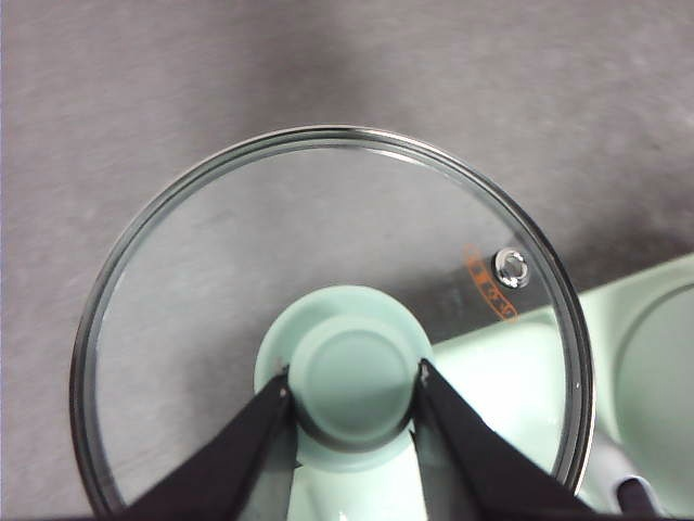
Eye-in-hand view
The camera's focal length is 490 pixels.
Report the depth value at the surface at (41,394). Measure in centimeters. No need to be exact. 35 centimeters
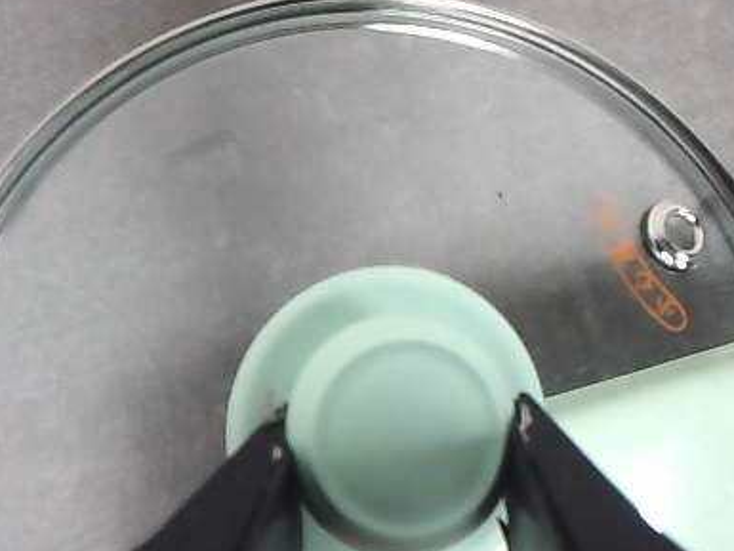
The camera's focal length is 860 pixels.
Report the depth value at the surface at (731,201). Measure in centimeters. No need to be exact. 15 centimeters
